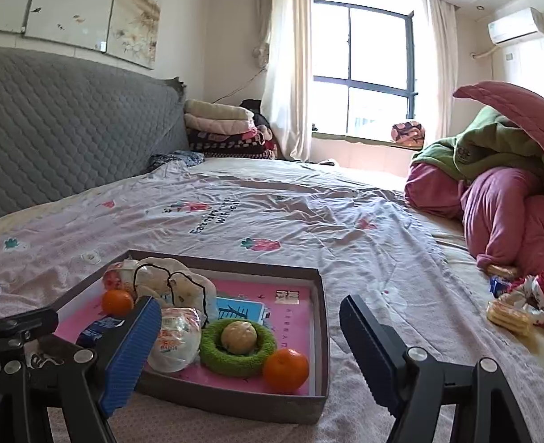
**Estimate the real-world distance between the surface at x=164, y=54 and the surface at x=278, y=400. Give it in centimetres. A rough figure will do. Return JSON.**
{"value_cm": 234}

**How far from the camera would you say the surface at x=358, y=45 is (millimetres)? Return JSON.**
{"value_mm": 3001}

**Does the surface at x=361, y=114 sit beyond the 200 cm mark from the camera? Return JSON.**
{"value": true}

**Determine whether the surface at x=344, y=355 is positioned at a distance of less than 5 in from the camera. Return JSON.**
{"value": false}

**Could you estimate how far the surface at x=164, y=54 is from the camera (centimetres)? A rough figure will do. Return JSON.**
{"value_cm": 179}

